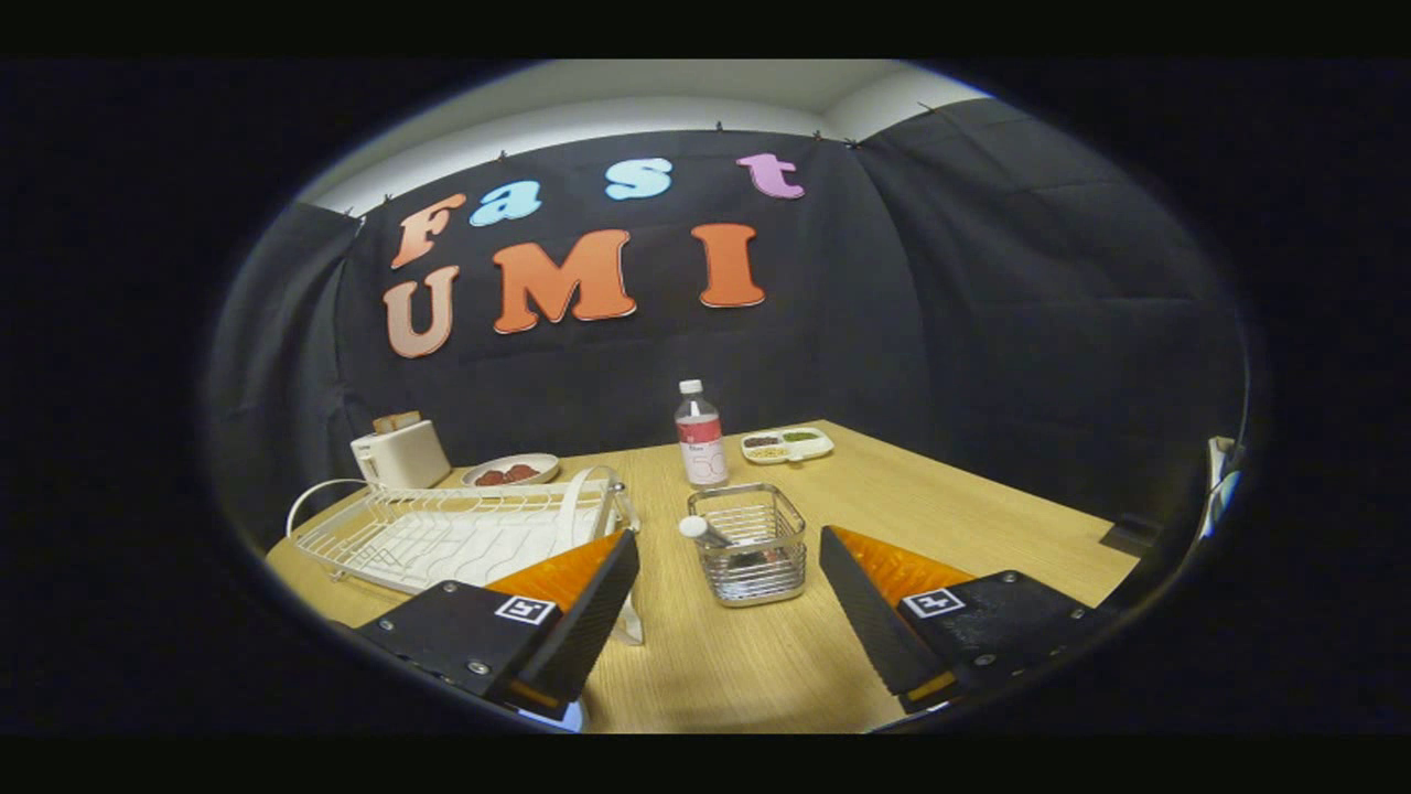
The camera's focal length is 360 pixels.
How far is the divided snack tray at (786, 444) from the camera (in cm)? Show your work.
Actual span ≈ 15.5 cm
Edges: (742, 452), (830, 439)
Span in pixels = √((830 − 742)² + (452 − 439)²) = 89 px
Distance from the camera = focal length × actual span / span in pixels = 360 × 15.5 / 89 = 62.7 cm
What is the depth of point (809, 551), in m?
0.30
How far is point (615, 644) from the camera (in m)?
0.20
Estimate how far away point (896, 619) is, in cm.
7.1
